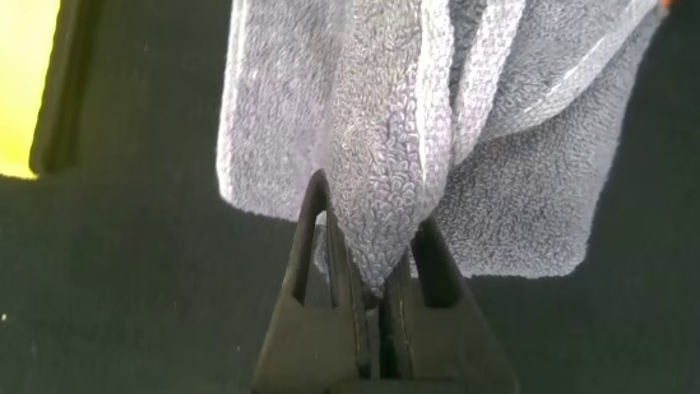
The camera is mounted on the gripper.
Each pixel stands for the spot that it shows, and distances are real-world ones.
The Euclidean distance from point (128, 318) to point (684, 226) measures 279 mm.
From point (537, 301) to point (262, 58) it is 174 mm.
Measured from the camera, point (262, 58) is 154 mm away.
